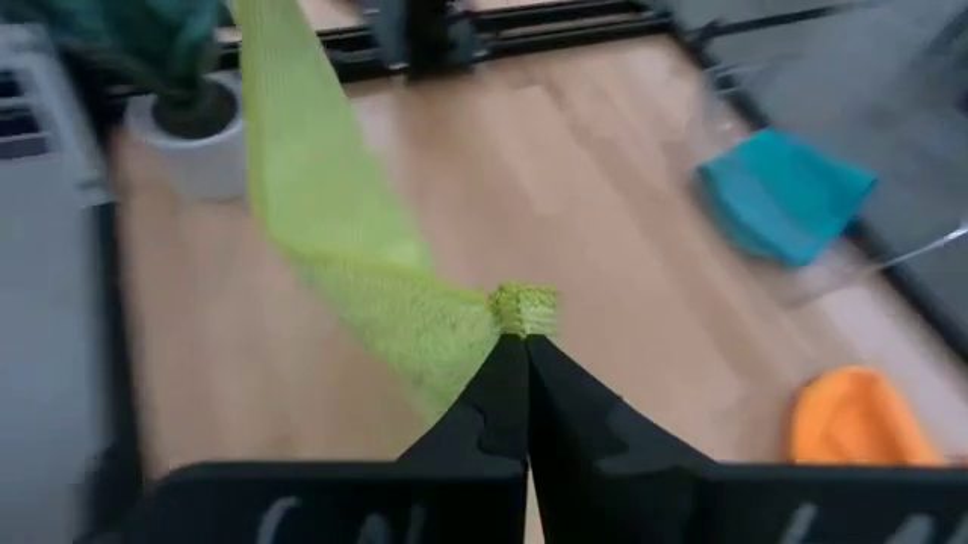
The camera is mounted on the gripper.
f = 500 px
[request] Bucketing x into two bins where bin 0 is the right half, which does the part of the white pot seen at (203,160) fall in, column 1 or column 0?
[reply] column 1
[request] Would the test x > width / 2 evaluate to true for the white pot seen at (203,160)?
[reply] no
